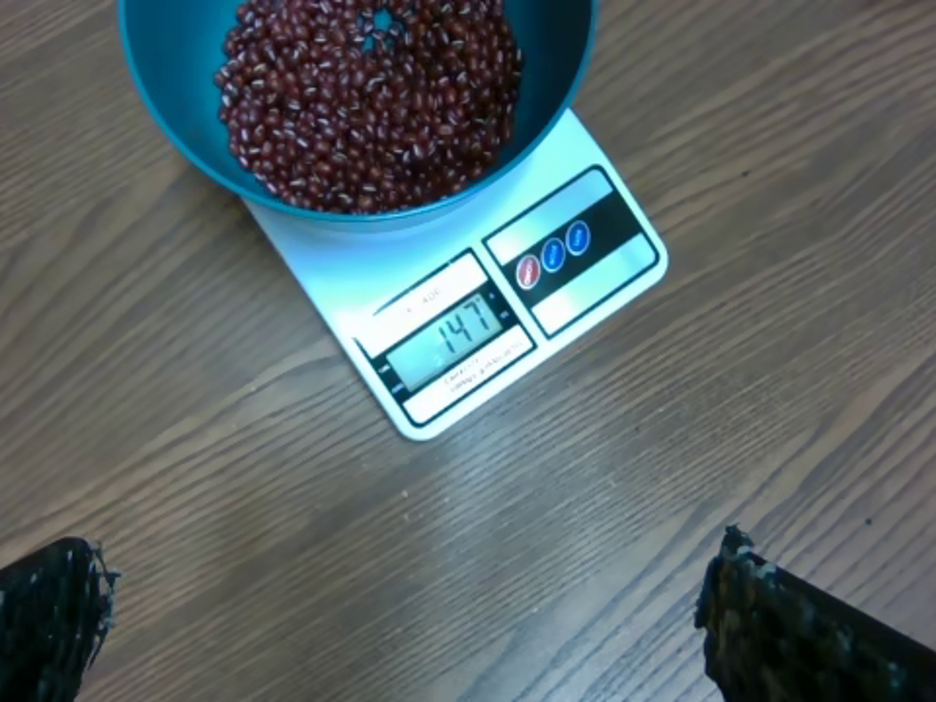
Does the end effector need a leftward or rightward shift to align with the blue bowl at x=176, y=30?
left

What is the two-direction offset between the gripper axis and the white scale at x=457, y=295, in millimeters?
right by 22 mm, then down by 32 mm

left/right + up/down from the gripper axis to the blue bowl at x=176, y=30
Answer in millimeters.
left by 91 mm, then up by 77 mm

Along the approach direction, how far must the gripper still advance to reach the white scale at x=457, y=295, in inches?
~7.9 in

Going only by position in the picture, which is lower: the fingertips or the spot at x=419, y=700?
the spot at x=419, y=700

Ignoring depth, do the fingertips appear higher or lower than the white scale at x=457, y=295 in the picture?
lower

